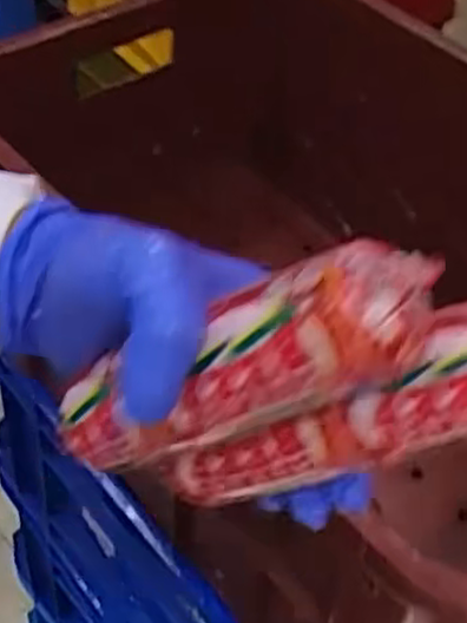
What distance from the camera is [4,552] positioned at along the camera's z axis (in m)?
1.36

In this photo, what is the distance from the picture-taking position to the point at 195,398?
0.28m

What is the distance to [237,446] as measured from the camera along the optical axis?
0.31 m

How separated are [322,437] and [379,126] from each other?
0.54 metres

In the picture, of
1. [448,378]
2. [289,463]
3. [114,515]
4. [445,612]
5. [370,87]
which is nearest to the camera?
[448,378]

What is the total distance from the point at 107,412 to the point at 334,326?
3.51 inches

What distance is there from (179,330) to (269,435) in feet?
0.19

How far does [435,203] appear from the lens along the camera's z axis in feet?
2.77

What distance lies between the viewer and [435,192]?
835 mm

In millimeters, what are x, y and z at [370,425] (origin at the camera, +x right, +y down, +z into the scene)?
(43, 36, 281)

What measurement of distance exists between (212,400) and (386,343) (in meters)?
0.06

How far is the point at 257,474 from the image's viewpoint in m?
0.31

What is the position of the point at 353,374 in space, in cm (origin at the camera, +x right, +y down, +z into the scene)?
(3.4, 1.8, 25.4)

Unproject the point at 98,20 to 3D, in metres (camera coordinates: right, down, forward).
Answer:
(-0.108, -0.233, 0.693)

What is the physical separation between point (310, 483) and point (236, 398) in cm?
6.3

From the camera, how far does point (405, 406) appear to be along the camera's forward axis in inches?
10.78

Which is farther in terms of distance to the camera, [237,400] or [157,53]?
[157,53]

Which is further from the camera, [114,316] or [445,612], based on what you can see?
[445,612]

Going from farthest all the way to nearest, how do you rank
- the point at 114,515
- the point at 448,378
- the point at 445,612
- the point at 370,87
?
the point at 370,87
the point at 114,515
the point at 445,612
the point at 448,378

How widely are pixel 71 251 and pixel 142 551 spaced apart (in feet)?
1.40

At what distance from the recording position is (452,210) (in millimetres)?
848

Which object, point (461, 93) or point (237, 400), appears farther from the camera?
point (461, 93)

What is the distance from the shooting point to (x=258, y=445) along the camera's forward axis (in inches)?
11.90
